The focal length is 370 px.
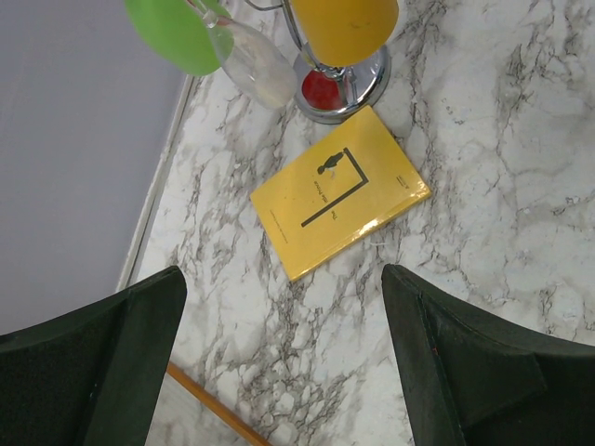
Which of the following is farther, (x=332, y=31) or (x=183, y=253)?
(x=183, y=253)

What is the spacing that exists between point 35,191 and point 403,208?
51.0 centimetres

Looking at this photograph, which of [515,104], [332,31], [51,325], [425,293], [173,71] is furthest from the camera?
[173,71]

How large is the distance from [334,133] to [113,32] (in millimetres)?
374

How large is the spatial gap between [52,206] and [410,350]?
1.943 ft

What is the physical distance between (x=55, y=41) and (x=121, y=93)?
0.363ft

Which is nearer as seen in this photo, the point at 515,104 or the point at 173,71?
the point at 515,104

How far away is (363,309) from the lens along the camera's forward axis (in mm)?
464

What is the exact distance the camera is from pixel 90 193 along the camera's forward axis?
58.4cm

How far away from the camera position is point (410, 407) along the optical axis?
11.6cm

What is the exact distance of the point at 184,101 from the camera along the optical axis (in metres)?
0.67

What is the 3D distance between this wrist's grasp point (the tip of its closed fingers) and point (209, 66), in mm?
324

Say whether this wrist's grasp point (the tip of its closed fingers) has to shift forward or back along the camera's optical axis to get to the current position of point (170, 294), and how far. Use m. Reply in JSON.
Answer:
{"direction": "back", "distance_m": 0.018}

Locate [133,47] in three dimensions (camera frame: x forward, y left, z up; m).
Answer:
(0.582, 0.270, 0.291)

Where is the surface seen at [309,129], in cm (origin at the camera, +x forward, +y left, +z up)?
(53.6, -1.2, 14.5)

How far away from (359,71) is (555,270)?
33.9 centimetres

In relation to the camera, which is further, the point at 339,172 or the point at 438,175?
the point at 339,172

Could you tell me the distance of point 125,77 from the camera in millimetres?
583

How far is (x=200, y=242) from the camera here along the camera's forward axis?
1.959 ft

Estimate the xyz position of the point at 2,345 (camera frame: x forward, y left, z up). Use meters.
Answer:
(0.071, 0.059, -0.023)

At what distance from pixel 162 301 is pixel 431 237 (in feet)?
1.24

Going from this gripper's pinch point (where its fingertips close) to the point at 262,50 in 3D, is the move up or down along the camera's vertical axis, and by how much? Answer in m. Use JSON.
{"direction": "up", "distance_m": 0.177}

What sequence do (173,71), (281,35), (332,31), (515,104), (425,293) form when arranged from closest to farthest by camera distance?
(425,293) → (332,31) → (515,104) → (281,35) → (173,71)

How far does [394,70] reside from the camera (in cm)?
49.1

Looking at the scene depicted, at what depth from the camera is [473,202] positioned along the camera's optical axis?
42.5 centimetres

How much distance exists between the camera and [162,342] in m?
0.12

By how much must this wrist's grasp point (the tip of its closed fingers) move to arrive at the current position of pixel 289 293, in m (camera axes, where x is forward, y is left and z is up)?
(0.364, 0.009, -0.073)
